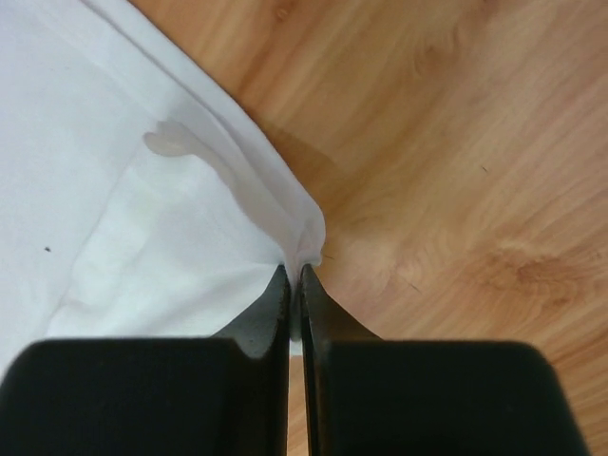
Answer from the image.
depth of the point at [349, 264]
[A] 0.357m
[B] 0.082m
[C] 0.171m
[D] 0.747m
C
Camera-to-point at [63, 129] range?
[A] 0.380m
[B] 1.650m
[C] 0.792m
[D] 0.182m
D
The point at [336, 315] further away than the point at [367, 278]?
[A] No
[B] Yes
A
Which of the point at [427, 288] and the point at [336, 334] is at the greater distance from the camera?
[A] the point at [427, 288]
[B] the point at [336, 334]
A
